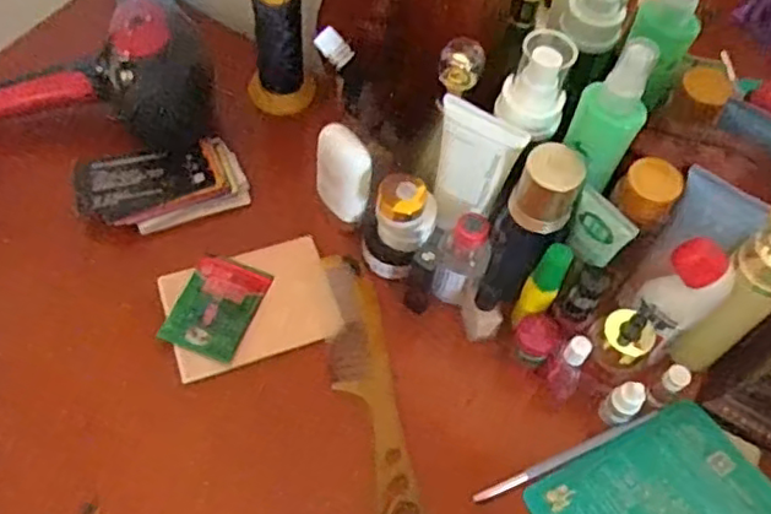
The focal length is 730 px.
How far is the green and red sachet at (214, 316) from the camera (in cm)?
55.2
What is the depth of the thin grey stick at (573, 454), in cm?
50.7
